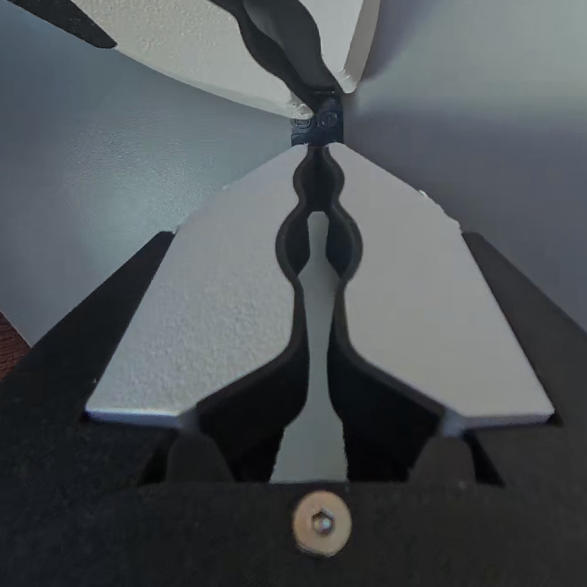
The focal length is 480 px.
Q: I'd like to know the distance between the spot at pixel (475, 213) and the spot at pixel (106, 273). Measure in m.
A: 0.124 m.
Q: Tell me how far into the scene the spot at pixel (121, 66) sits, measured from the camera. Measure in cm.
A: 14.0 cm.
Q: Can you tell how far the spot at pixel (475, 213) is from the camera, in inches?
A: 5.8 in.
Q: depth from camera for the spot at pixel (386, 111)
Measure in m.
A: 0.138 m.
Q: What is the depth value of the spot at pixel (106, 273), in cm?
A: 16.9 cm.
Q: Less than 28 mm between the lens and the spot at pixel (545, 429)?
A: Nope.
